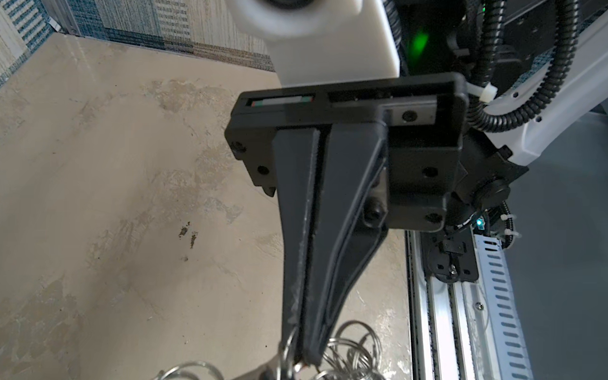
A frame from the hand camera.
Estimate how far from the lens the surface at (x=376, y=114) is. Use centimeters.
12.9 centimeters

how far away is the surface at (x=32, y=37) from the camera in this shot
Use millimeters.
599 millimeters

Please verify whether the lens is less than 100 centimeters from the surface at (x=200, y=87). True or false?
true

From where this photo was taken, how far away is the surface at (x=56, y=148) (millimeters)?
470 millimeters

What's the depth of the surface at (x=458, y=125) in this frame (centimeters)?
13.5 centimeters

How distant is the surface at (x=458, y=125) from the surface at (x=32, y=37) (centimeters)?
80.5 centimeters

